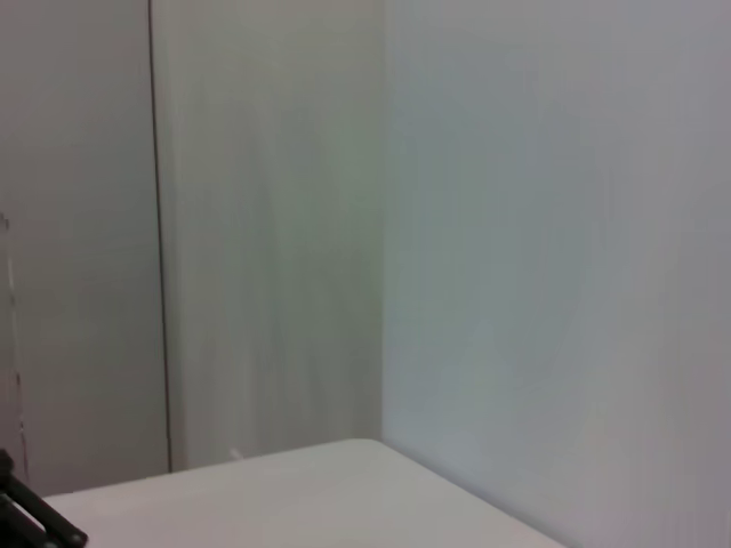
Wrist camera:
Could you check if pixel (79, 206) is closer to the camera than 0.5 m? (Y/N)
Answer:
N.
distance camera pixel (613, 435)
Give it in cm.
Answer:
Roughly 47.6 cm.
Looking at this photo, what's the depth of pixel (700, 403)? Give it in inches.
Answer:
Roughly 16.6 in.
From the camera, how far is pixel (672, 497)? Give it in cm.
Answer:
Roughly 44.2 cm.
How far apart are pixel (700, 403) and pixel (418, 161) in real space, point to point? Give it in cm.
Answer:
Roughly 32.3 cm.
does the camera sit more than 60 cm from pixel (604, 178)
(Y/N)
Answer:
N.
